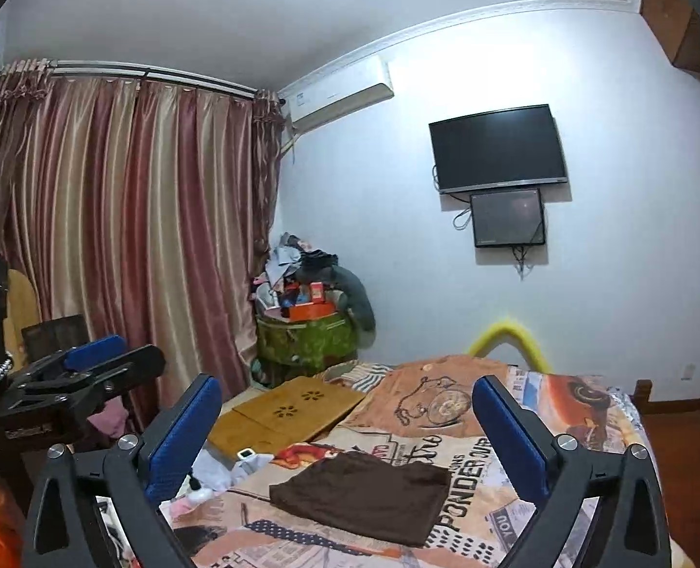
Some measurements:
### Give me the depth of the surface at (x=288, y=476). A rough figure will do.
About 0.5 m from the camera.

### Okay, how far behind the surface at (x=491, y=183) does the surface at (x=435, y=214) sit? A rough figure will do.
Depth difference is 0.3 m.

### The surface at (x=212, y=103) or the surface at (x=584, y=300), farther from camera?
That would be the surface at (x=212, y=103).

### Let me check the distance from the surface at (x=435, y=214) to the surface at (x=173, y=256). A rough figure will do.
It's about 1.6 m.

### What's the camera's distance to the surface at (x=390, y=177)? A rough figure will do.
That's 1.8 m.

